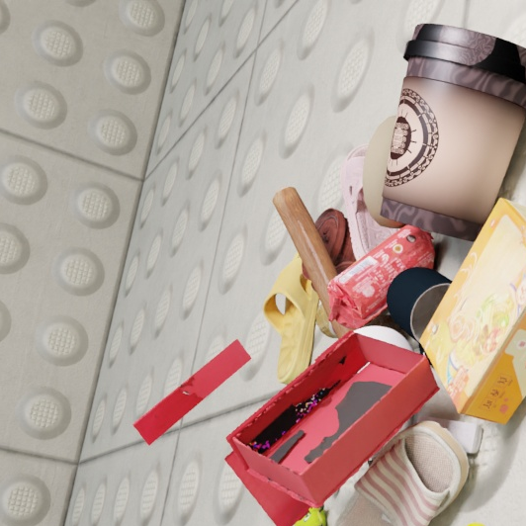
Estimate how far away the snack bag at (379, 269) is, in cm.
120.1
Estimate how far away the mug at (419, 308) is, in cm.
113.4
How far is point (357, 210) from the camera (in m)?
1.290
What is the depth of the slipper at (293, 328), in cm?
154.5
